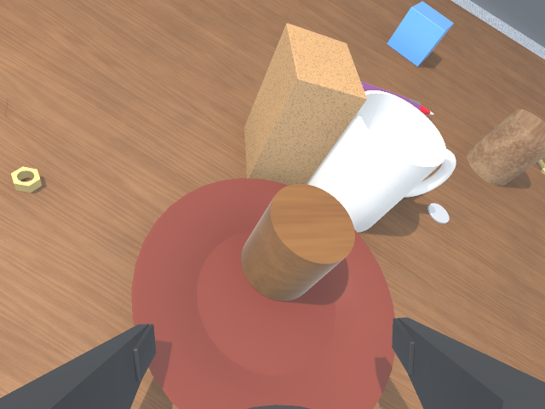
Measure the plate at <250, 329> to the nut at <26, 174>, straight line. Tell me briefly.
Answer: Somewhere around 0.160 metres.
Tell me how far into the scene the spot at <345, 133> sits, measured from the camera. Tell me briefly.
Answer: 0.235 metres.
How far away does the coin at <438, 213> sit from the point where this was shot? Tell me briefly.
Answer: Approximately 0.332 metres.
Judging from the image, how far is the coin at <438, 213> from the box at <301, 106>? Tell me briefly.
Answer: Roughly 0.196 metres in a straight line.
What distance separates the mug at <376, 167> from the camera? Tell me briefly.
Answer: Looks like 0.223 metres.
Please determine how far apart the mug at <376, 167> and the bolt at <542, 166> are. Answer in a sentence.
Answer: I get 0.389 metres.
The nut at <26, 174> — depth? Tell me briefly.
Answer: About 0.205 metres.
